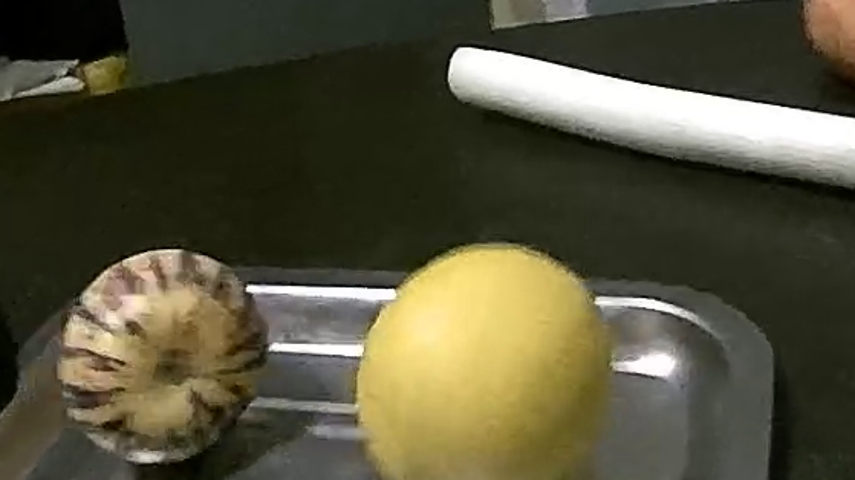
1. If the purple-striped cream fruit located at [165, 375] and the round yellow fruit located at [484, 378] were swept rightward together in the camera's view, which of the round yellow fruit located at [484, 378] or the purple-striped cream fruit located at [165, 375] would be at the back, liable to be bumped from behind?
The purple-striped cream fruit.
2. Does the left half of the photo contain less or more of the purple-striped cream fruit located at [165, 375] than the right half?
More.
